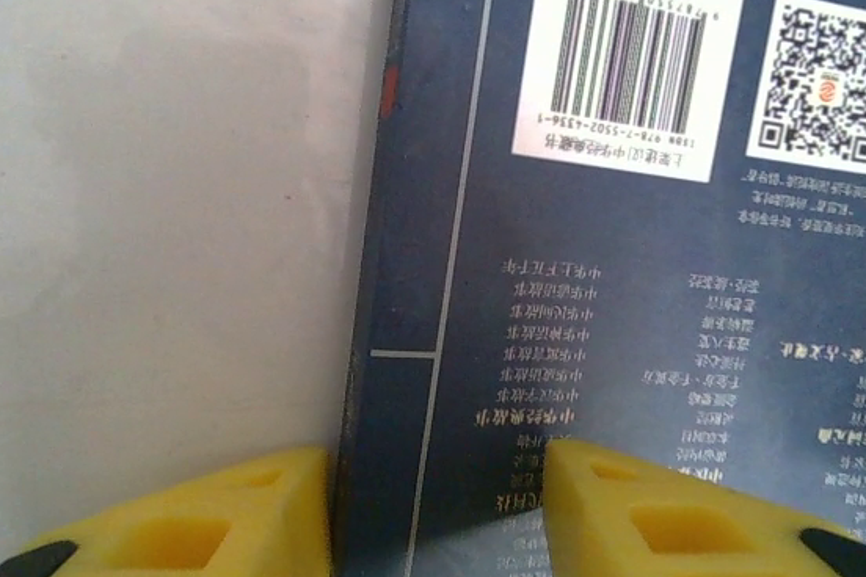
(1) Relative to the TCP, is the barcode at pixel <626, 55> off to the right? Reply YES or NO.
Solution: YES.
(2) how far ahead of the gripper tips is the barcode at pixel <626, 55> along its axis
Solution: 0.018 meters.
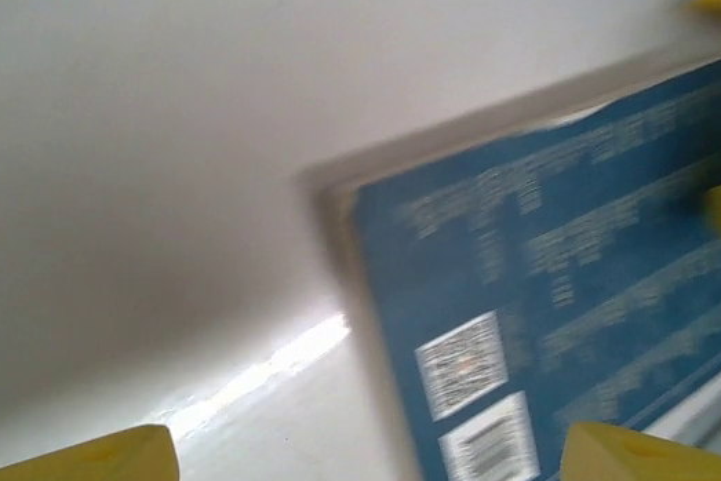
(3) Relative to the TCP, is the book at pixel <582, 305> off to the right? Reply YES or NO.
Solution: YES.
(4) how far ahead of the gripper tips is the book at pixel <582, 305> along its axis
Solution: 0.089 meters.
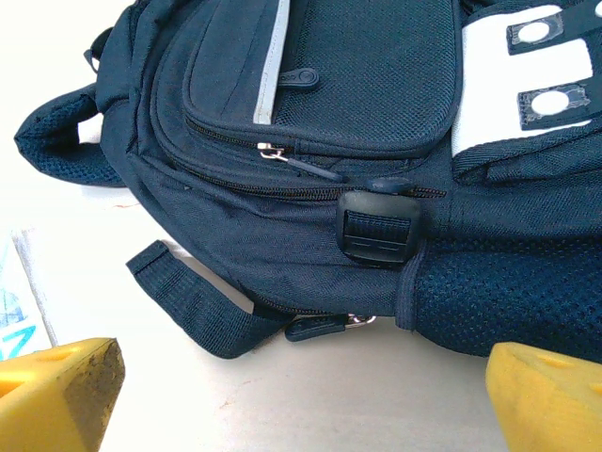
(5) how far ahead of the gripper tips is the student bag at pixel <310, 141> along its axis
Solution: 0.111 meters.
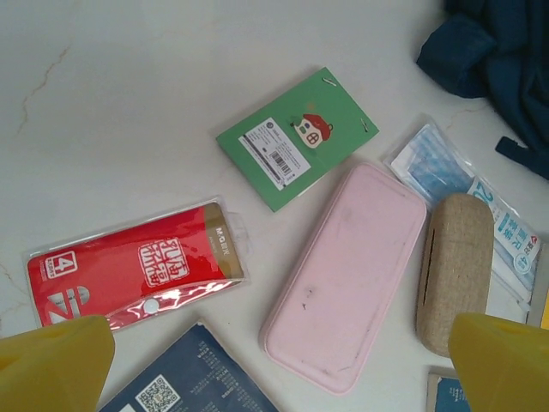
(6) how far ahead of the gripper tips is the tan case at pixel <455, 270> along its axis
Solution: 0.189 meters.
